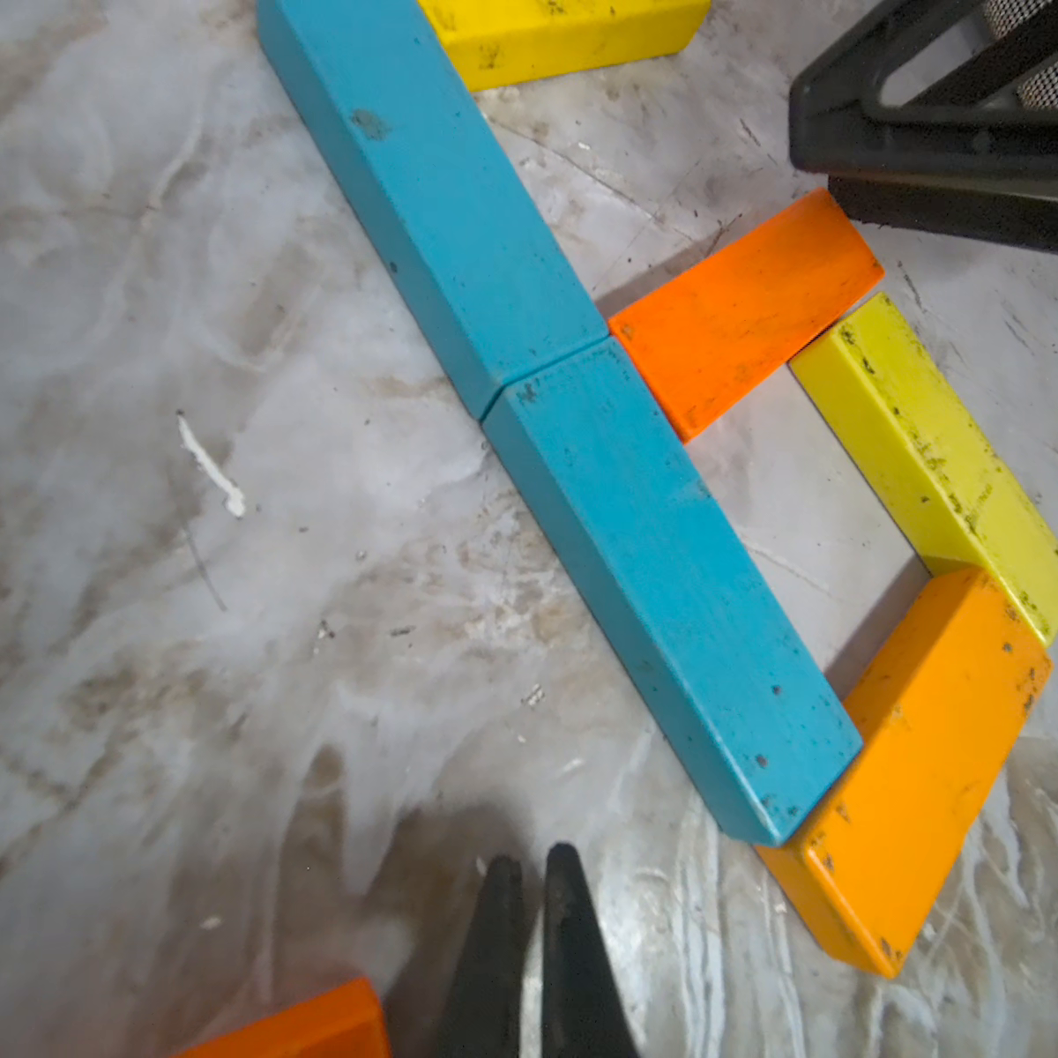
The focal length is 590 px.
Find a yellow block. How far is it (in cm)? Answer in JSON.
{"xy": [954, 497], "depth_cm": 14.1}
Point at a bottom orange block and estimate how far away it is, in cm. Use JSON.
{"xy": [337, 1026], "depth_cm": 7.7}
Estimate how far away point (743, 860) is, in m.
0.11
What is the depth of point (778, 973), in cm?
11.0
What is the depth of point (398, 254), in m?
0.11
